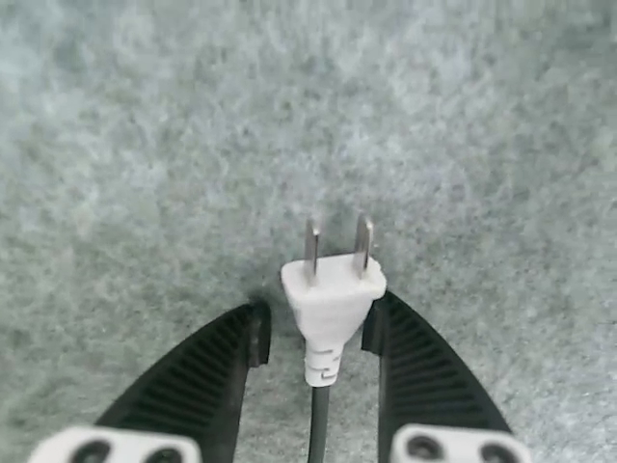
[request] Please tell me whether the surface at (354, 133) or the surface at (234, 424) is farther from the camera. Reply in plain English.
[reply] The surface at (354, 133) is the more distant one.
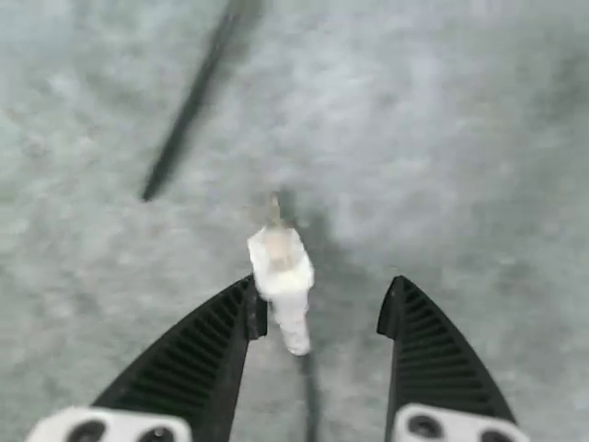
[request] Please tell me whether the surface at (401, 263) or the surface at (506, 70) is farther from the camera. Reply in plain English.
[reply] The surface at (401, 263) is the more distant one.
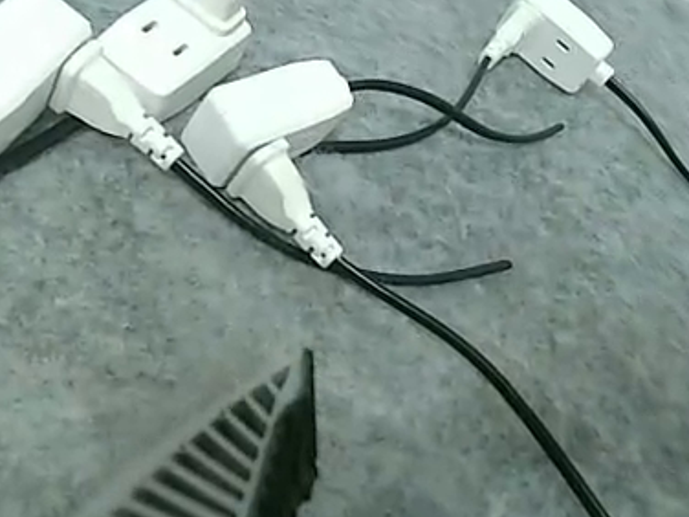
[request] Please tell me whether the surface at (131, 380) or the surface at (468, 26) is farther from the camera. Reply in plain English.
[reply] The surface at (468, 26) is the more distant one.
